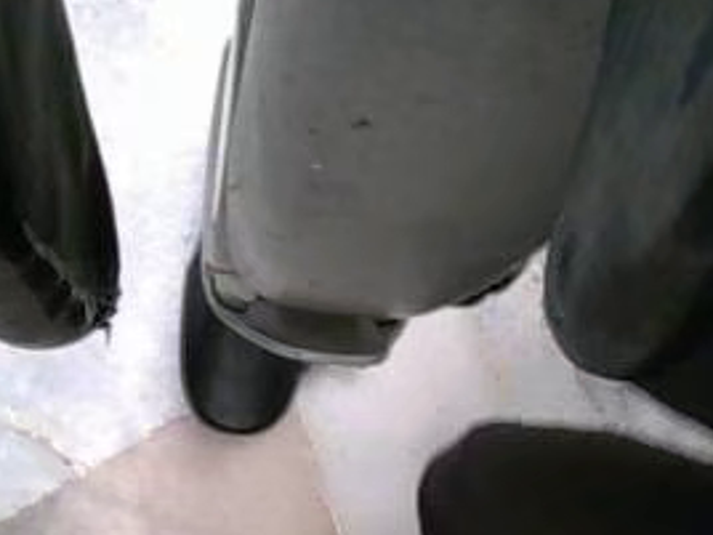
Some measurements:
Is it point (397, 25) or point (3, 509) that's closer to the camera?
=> Measured from the camera, the closer of point (397, 25) and point (3, 509) is point (397, 25).
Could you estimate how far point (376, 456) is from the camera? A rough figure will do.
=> Relative to the camera, point (376, 456) sits at a depth of 61 centimetres.
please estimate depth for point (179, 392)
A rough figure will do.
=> From the lens, point (179, 392) is about 60 centimetres away.
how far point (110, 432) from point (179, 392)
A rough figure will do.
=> Between point (110, 432) and point (179, 392), the distance is 5 centimetres.
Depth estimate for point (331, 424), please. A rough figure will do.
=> The range from the camera to point (331, 424) is 61 centimetres.
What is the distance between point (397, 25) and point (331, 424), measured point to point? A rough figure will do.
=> From point (397, 25) to point (331, 424) it is 49 centimetres.
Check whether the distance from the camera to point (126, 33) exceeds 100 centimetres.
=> Nope
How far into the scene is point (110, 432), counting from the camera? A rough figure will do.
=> In camera coordinates, point (110, 432) has a depth of 59 centimetres.
